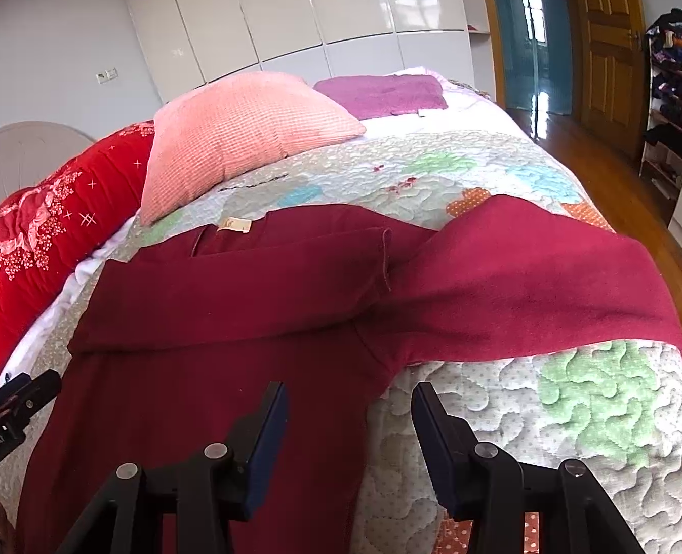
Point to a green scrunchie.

not in the image

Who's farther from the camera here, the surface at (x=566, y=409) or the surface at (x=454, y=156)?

the surface at (x=454, y=156)

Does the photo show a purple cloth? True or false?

true

